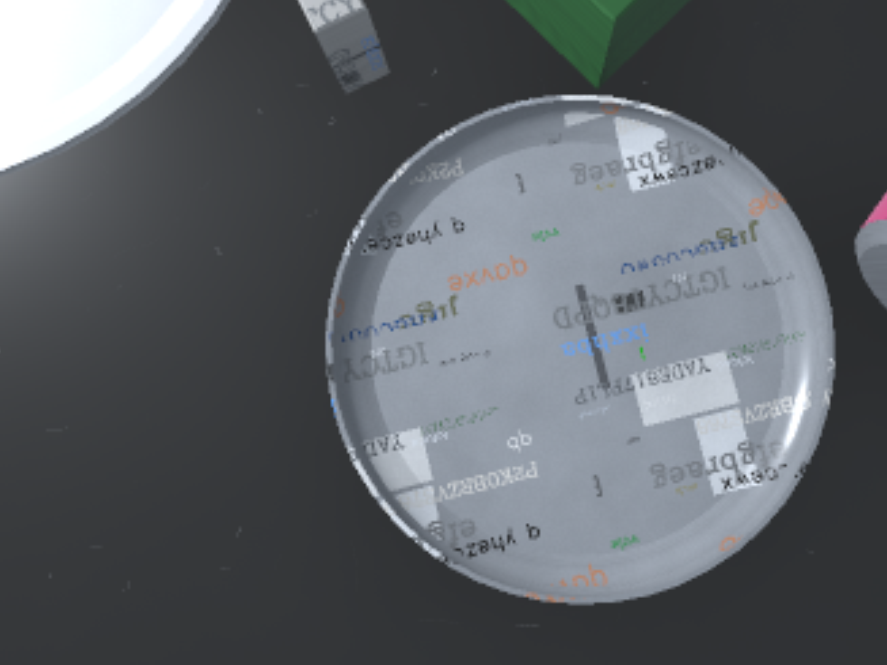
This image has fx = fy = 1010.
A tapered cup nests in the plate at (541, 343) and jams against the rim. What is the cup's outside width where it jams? 0.144 m
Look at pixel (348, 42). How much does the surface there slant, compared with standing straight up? 0°
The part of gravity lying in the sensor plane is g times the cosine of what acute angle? 84°
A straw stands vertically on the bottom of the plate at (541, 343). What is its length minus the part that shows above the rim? 0.012 m
